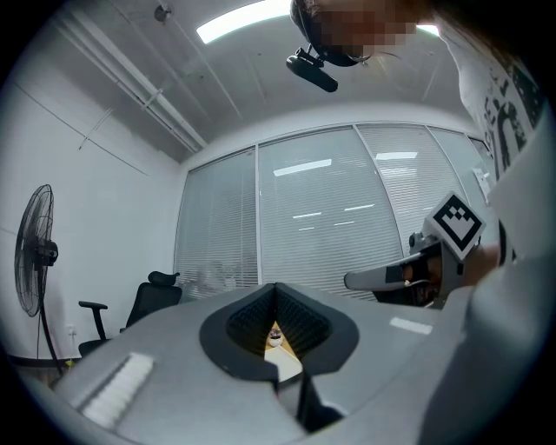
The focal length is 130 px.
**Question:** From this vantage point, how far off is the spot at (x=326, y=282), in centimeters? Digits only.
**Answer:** 86.4

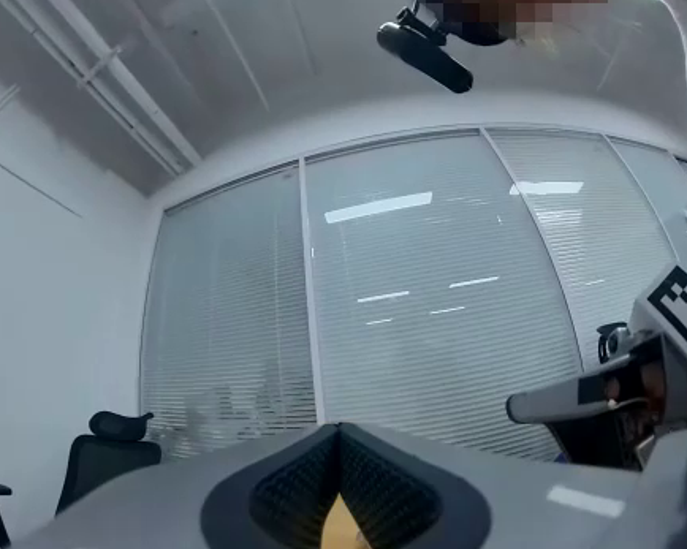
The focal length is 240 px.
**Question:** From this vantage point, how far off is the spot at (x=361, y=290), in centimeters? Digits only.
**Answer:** 102.6

